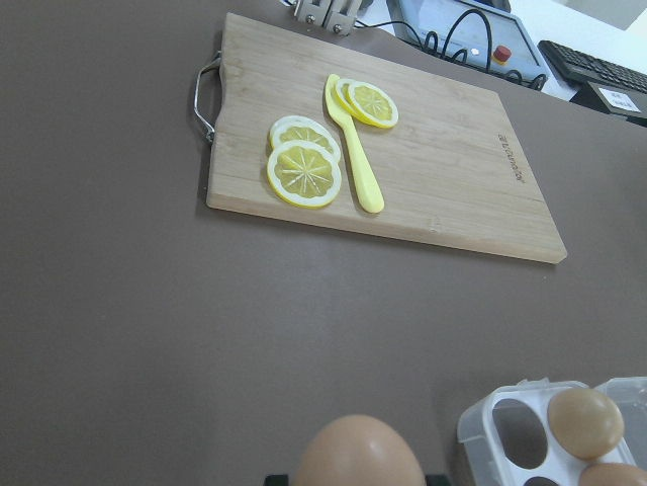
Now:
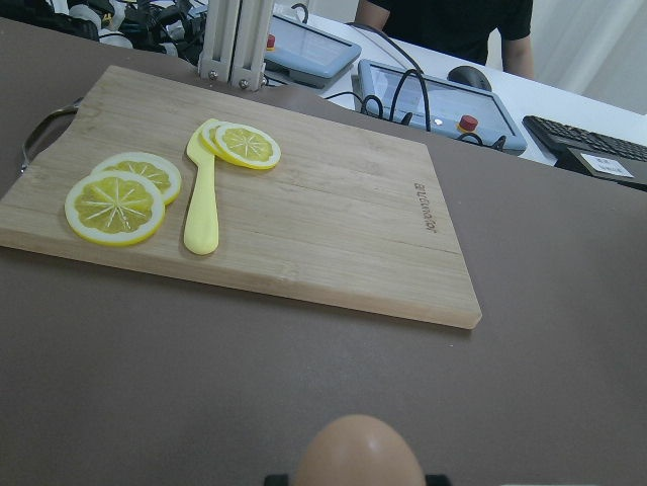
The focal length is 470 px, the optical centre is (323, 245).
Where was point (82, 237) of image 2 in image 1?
[287, 201]
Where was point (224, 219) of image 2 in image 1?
[376, 178]
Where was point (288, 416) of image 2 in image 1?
[458, 337]
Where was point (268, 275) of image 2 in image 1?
[422, 228]
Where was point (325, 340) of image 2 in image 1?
[464, 278]
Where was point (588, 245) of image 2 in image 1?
[622, 186]
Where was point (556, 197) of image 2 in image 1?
[595, 141]
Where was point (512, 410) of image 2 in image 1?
[591, 325]
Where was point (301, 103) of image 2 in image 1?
[385, 47]
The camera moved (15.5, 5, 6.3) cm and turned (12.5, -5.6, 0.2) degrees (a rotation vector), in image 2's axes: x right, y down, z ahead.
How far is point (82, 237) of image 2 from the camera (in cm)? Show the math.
Match in image 1: (287, 201)
Lens distortion: small
Corrected for the turn = (287, 201) rotated by (-12.5, 5.6, -0.2) degrees = (333, 304)
Parallax in x = 333 - 82 = 251 px
Pixels from centre = 333 - 323 = 10 px
Depth = (focal length * move right - pixels from centre * move ahead) / parallax = (470 * 15.5 - 10 * 6.3) / 251 = (7285 - 63) / 251 = 7222 / 251 = 28.8 cm
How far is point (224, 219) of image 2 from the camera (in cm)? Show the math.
Match in image 1: (376, 178)
Lens distortion: small
Corrected for the turn = (376, 178) rotated by (-12.5, 5.6, -0.2) degrees = (423, 281)
Parallax in x = 423 - 224 = 199 px
Pixels from centre = 423 - 323 = 100 px
Depth = (focal length * move right - pixels from centre * move ahead) / parallax = (470 * 15.5 - 100 * 6.3) / 199 = (7285 - 630) / 199 = 6655 / 199 = 33.4 cm
